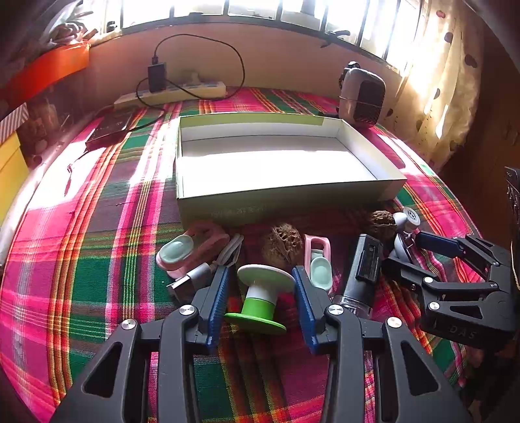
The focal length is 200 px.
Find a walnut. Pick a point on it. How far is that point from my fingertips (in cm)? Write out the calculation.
Where the fingertips would meet: at (259, 273), depth ≈ 13.1 cm
Walnut: at (283, 244), depth ≈ 12.5 cm
Ahead = object depth - fingertip depth = 12.5 - 13.1 = -0.6 cm
Right of the fingertips ≈ 1.5 cm
Down from the fingertips ≈ -2.0 cm
Total distance = √(ahead² + right² + down²) = √((-0.6)² + 1.5² + (-2.0)²) = 2.6 cm
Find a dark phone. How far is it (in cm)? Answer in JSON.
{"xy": [109, 125], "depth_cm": 23.6}
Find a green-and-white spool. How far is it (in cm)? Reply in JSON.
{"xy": [263, 296], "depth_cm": 9.8}
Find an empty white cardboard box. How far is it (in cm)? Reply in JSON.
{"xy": [286, 192], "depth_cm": 14.4}
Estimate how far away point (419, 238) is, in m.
0.165
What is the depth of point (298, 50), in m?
0.401
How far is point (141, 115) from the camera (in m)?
0.290
